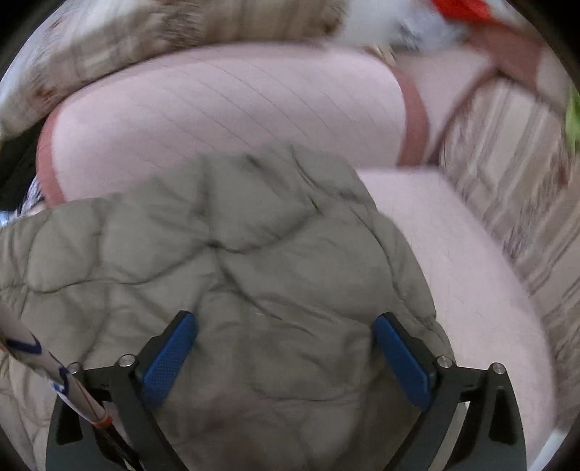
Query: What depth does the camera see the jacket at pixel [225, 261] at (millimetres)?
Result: 131 mm, roughly.
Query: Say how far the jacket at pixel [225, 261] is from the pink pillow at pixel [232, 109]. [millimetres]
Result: The distance is about 259 mm.
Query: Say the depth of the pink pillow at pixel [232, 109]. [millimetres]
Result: 272 mm or so.
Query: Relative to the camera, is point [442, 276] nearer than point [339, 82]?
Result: Yep
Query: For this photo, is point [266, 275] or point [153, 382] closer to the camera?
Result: Point [153, 382] is closer.
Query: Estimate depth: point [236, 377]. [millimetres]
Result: I'd say 98 mm.
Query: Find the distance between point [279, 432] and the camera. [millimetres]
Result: 81 mm from the camera.
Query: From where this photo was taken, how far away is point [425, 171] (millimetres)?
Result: 375 mm, roughly.
